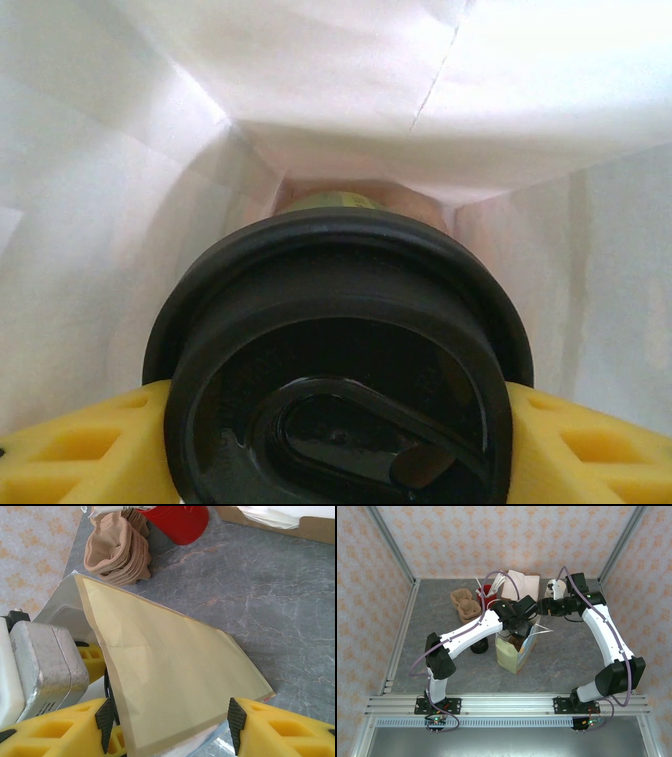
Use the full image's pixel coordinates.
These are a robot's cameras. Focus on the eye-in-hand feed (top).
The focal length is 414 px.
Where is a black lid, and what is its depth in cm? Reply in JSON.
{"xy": [347, 315], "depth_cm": 7.0}
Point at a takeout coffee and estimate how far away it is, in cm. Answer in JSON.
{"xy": [336, 357], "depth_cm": 7.7}
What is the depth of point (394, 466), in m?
0.09
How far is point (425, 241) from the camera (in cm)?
8.3
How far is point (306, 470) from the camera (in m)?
0.08
